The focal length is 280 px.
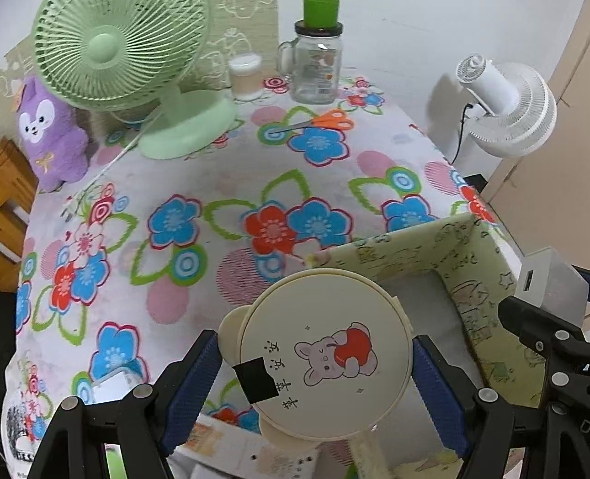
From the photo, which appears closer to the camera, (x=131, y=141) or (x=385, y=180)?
(x=385, y=180)

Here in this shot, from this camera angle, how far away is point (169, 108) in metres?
0.374

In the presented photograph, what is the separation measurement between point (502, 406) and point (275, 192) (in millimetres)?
316

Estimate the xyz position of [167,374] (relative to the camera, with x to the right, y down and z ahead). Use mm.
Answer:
(-44, 45, 80)

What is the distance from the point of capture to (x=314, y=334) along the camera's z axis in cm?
10.8

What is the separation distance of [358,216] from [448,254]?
0.115 m

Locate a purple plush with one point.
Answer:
[50, 128]

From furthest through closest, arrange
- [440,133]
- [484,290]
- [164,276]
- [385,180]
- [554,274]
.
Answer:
[440,133], [385,180], [164,276], [484,290], [554,274]

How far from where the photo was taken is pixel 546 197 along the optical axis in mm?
848

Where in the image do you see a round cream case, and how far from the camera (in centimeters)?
(325, 361), 10.4 centimeters

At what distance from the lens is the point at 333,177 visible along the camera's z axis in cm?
35.0

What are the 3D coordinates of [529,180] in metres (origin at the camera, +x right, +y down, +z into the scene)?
(1.044, -0.295, 0.919)

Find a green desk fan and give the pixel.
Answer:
[124, 33]

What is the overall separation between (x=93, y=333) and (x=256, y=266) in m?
0.217

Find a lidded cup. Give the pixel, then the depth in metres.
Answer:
[245,78], 0.415 metres

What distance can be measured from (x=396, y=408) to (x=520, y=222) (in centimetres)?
133.6

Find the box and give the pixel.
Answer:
[402,247]

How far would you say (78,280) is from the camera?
0.288m

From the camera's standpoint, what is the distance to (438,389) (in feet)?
0.247

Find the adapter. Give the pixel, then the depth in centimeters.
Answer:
[549, 279], 9.6 centimeters

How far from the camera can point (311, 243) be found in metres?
0.302

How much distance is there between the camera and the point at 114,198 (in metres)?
0.354

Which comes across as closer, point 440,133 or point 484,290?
point 484,290
